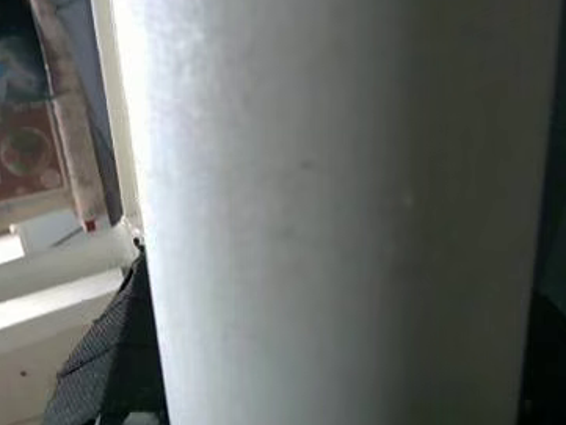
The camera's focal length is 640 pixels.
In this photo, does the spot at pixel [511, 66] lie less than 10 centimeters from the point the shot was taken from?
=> yep
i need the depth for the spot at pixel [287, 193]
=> 5.2 centimeters
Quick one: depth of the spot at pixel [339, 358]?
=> 5.5 centimeters
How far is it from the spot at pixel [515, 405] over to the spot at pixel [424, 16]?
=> 4.0 centimeters
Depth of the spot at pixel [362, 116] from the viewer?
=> 4.9 centimeters
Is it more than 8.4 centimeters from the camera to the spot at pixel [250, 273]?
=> nope
